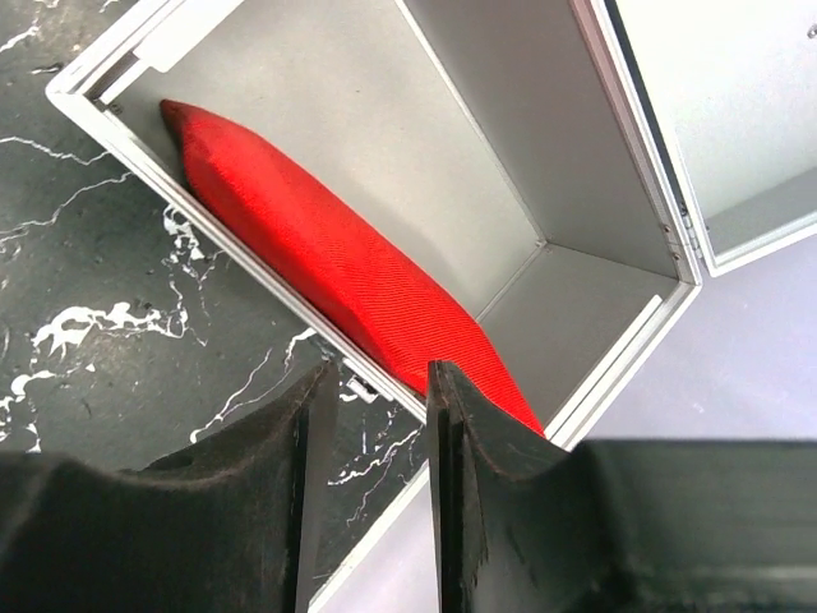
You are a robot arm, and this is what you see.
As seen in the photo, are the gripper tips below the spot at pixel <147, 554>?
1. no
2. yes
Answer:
1. no
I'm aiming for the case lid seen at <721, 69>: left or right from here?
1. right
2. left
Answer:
1. right
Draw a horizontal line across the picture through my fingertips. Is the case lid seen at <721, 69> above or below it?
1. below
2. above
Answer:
2. above
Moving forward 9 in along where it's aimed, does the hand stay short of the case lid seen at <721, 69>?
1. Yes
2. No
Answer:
2. No
